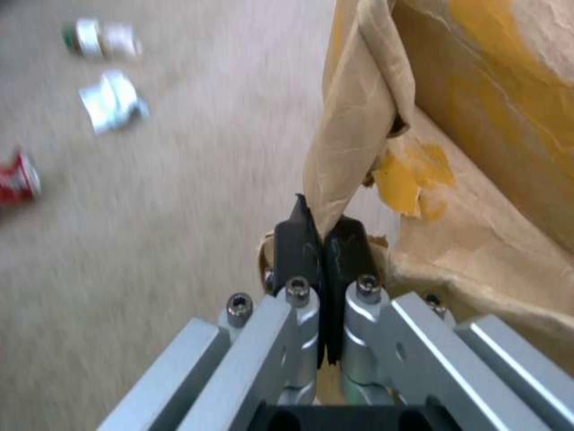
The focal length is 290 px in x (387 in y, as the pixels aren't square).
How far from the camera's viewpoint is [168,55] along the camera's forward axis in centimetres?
80.0

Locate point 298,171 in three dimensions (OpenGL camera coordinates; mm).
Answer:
(21, 67, -584)

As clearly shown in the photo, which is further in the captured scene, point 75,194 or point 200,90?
point 200,90

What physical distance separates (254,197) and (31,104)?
55.4 centimetres

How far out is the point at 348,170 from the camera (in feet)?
0.367

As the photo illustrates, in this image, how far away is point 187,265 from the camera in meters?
0.461

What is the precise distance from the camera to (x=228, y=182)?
0.561 metres

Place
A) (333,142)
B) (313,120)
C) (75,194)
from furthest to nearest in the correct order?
(313,120) → (75,194) → (333,142)

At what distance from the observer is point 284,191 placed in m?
0.555

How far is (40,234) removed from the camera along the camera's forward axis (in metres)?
0.477

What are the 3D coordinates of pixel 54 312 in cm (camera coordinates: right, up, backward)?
(-33.0, -10.1, -41.0)

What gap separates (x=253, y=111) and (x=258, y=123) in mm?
38

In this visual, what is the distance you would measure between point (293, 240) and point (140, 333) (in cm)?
37.1

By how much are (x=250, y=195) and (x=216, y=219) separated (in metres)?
0.073

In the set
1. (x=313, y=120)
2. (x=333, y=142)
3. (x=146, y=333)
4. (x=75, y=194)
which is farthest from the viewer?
(x=313, y=120)

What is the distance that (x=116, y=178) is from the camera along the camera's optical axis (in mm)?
550

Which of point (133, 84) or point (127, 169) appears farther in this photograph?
point (133, 84)

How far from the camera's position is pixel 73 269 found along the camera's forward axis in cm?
44.7

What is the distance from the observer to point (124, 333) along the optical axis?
0.399 meters

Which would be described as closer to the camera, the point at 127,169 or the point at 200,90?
the point at 127,169

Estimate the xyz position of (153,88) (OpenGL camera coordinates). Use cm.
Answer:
(-32.8, 23.5, -71.5)

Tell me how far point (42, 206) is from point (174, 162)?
0.746 feet

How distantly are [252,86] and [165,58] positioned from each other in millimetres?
259
